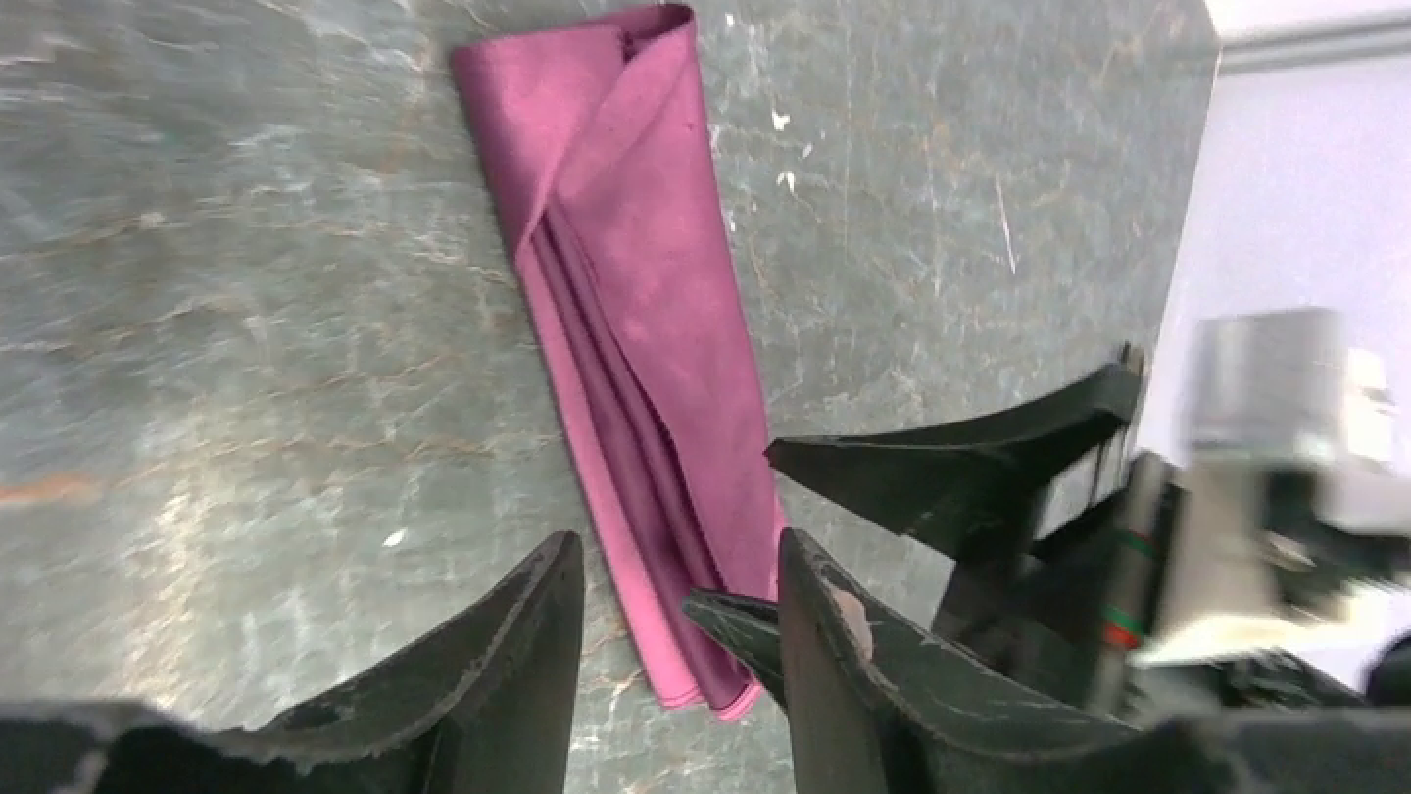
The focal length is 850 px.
Operator: Check the length of the cloth @ (579, 95). Reply in plain English.
Robot: Approximately 25.1 centimeters.
Operator: Looking at this photo, what's the depth of the cloth @ (579, 95)? Reply in plain English.
Robot: Depth: 25.1 centimeters.
